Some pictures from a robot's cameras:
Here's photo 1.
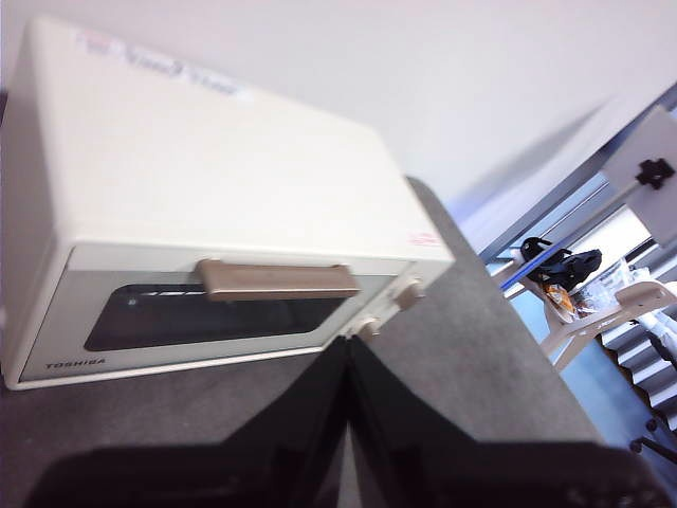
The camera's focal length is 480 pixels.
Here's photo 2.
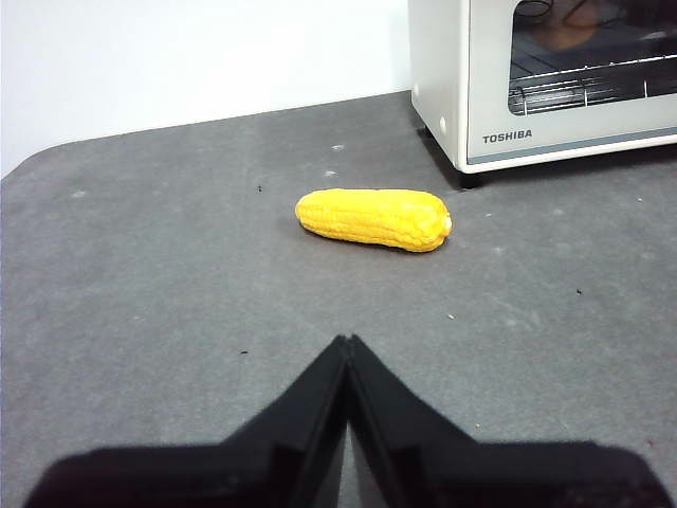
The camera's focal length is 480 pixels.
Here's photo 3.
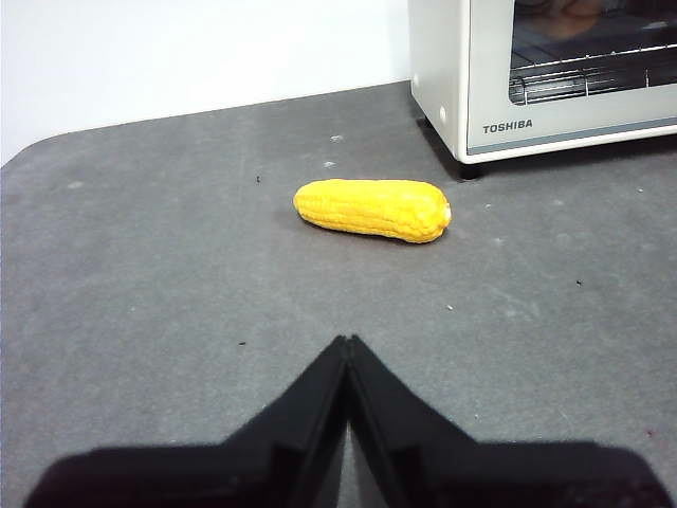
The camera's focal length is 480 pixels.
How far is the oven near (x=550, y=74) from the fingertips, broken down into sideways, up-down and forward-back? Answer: right by 15.7 centimetres, up by 7.1 centimetres and forward by 29.5 centimetres
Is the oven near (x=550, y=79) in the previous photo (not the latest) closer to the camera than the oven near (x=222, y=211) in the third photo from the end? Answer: no
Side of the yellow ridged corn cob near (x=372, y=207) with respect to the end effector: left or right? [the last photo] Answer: right
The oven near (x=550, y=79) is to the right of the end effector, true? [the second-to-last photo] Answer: yes
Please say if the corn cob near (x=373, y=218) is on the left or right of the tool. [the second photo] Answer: right
